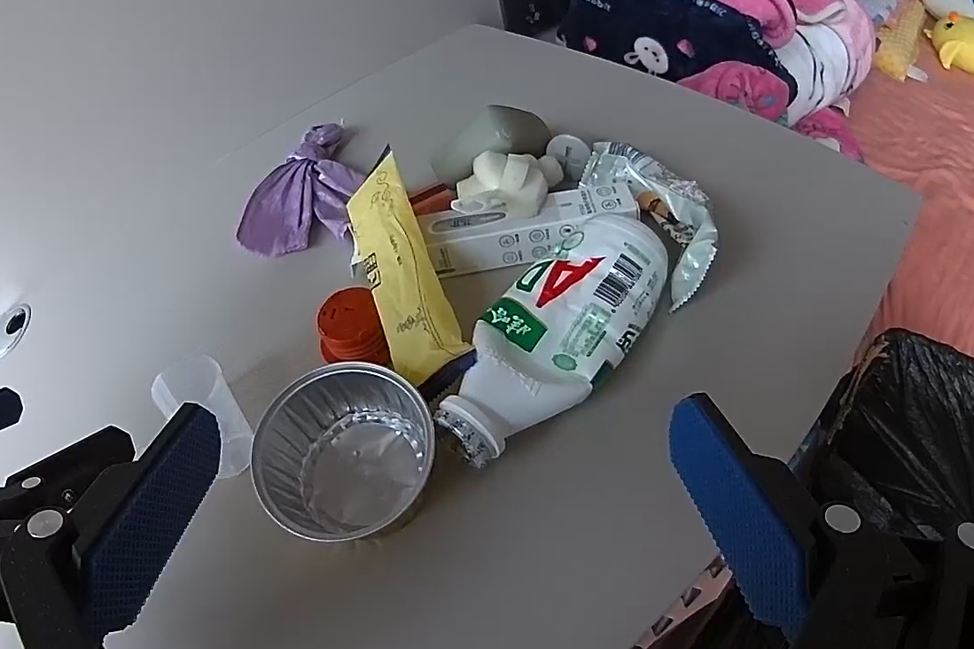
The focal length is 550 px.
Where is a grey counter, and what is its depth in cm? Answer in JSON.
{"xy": [532, 587], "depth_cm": 18.8}
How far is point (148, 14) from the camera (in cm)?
38.5
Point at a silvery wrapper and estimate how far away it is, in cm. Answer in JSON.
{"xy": [674, 206], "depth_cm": 29.1}
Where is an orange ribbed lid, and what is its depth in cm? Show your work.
Pixel: (350, 325)
Opposite edges: (318, 339), (381, 324)
Size in pixels = √((381 - 318)² + (339 - 324)²) = 65 px
Actual size ≈ 3.3 cm
Distance from the camera = focal length · actual size / size in pixels = 550 · 3.3 / 65 = 27.9 cm
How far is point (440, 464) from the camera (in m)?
0.24
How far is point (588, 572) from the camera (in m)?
0.19
